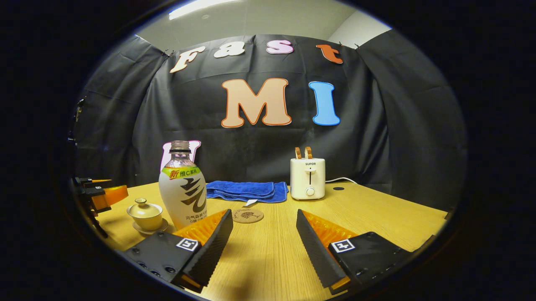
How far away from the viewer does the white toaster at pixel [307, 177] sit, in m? 0.444 m.
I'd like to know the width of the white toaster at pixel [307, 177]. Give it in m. It measures about 0.126 m.
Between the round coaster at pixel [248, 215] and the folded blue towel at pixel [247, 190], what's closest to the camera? The round coaster is in front.
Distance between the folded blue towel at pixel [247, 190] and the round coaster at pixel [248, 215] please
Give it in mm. Approximately 213 mm.
